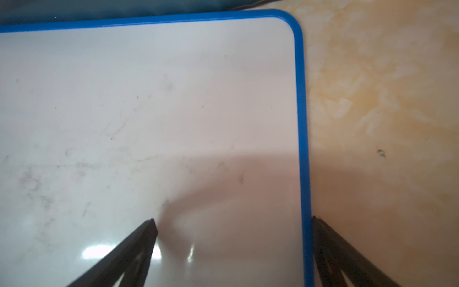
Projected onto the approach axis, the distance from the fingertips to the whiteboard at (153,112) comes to 5 cm.
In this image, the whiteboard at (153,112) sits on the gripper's left.
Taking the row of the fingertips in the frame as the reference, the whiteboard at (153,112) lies above it.
